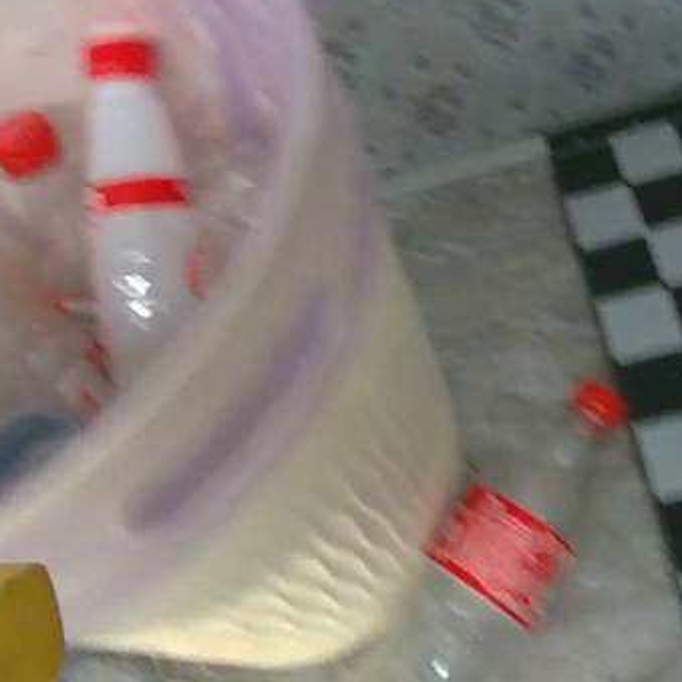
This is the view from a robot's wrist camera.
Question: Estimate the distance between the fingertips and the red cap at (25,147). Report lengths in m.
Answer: 0.324 m

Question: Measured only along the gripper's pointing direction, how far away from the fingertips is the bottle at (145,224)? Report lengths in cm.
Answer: 25.7 cm

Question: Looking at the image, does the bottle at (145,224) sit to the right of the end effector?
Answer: no

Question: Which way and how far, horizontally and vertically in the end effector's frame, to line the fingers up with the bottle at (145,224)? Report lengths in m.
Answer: left 0.114 m / down 0.045 m

